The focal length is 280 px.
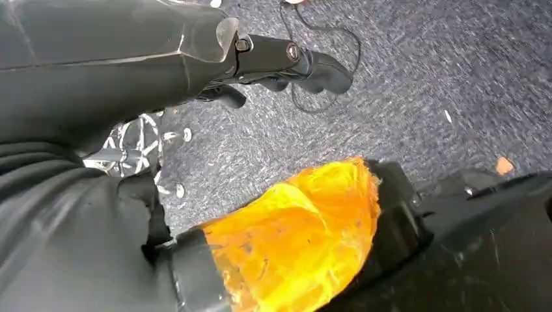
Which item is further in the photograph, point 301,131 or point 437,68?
point 301,131

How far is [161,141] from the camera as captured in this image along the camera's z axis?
3.446 ft

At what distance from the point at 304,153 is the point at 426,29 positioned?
0.379 m

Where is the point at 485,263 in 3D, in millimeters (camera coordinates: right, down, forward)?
(75, 39, 100)

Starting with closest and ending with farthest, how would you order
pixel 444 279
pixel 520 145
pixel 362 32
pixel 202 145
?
pixel 444 279, pixel 520 145, pixel 362 32, pixel 202 145

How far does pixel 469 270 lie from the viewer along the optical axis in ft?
0.315

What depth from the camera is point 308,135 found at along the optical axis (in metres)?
0.715

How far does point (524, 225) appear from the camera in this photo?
4.81 inches

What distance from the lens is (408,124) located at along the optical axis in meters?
0.581

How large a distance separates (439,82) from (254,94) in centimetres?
47.2

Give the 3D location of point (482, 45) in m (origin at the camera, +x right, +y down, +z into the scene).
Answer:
(0.373, -0.206, 0.507)

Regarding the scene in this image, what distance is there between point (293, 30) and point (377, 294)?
0.753 meters

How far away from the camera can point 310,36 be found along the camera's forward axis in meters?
0.712

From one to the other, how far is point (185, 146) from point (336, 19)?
2.076 ft

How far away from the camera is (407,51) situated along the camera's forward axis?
0.582 m

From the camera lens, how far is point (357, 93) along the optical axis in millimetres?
642

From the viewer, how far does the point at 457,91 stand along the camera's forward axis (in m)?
0.530

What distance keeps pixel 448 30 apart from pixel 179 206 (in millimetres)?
925

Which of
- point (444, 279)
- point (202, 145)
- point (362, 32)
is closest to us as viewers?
point (444, 279)

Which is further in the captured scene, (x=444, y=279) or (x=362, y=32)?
(x=362, y=32)

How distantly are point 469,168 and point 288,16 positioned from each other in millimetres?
570

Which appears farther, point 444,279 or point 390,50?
point 390,50

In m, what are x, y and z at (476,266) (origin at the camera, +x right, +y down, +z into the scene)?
(0.069, 0.039, 0.098)
